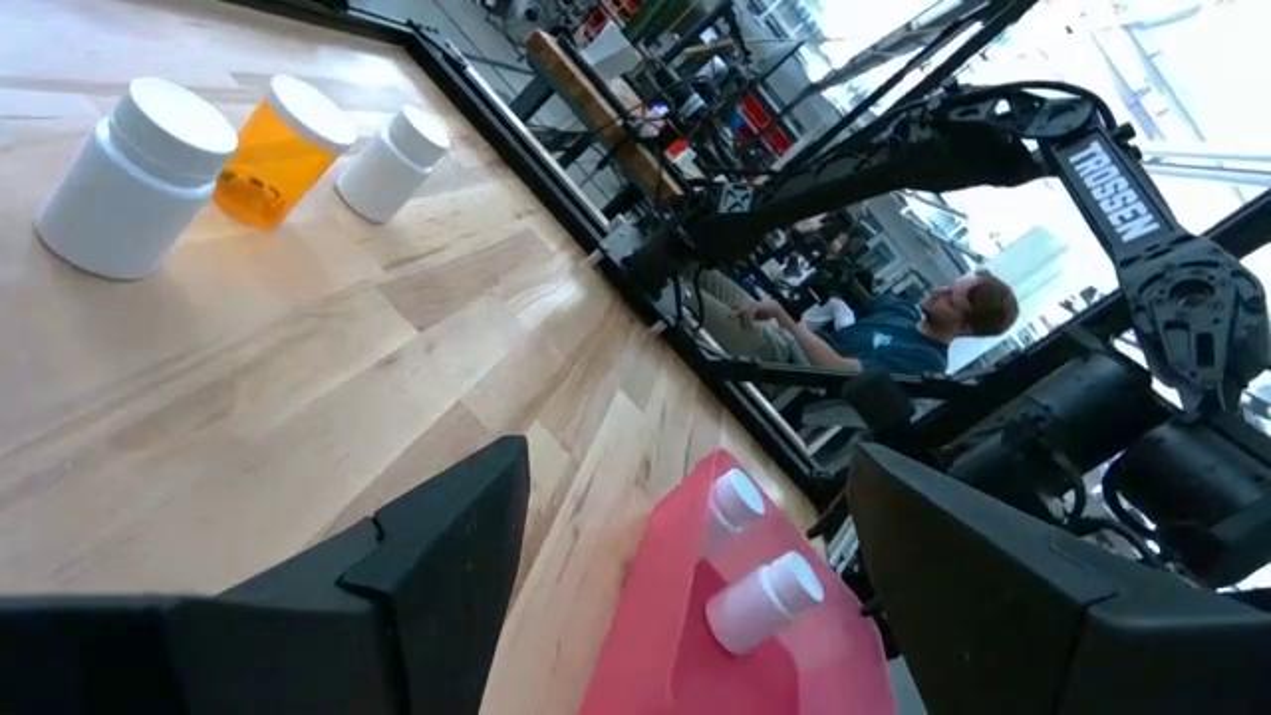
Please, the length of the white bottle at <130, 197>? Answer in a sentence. The estimated length of the white bottle at <130, 197> is 7.8 centimetres.
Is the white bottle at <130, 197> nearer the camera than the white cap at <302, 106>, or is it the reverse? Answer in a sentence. Of the white bottle at <130, 197> and the white cap at <302, 106>, the one in front from the camera's view is the white bottle.
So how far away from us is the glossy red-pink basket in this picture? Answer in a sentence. The glossy red-pink basket is at a depth of 24.9 centimetres.
